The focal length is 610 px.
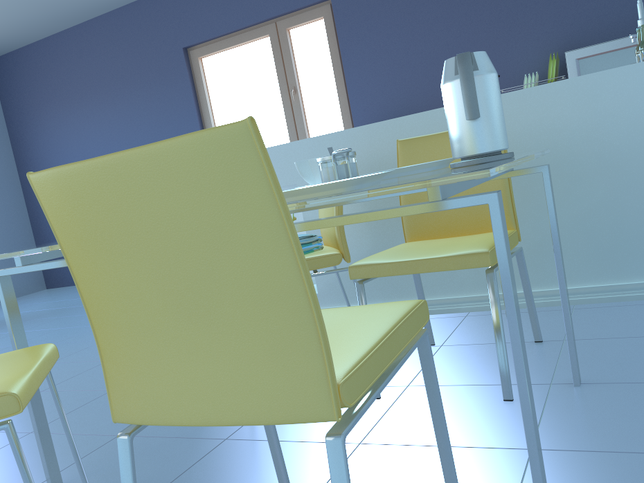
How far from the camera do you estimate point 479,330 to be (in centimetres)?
214

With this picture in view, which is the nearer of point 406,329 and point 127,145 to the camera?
point 406,329

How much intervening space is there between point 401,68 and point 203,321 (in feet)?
13.6

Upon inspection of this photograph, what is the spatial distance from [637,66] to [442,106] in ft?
8.32

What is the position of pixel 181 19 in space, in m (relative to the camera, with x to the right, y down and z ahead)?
(-1.22, -1.94, 5.39)

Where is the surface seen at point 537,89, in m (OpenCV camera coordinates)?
(0.76, -0.54, 2.17)

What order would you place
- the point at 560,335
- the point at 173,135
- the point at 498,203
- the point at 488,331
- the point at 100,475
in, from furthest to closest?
1. the point at 173,135
2. the point at 488,331
3. the point at 560,335
4. the point at 100,475
5. the point at 498,203

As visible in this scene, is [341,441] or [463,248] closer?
[341,441]

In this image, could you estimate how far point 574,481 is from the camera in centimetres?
110

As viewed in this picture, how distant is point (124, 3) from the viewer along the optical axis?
5581 mm

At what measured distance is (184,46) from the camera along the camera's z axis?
5.43 metres

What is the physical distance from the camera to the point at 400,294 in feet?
8.33

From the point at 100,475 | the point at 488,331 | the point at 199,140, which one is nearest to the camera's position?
the point at 199,140

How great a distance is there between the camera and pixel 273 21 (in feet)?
16.6

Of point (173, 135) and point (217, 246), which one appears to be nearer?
point (217, 246)

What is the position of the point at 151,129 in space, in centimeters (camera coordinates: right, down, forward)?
(-159, -105, 575)

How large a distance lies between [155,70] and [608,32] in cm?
375

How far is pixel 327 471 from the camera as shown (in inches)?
52.0

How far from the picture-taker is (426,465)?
1.27 metres

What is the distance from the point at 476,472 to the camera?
47.1 inches

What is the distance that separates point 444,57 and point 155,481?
12.4ft

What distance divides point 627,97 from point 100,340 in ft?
6.20

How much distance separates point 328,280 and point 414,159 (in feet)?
2.91
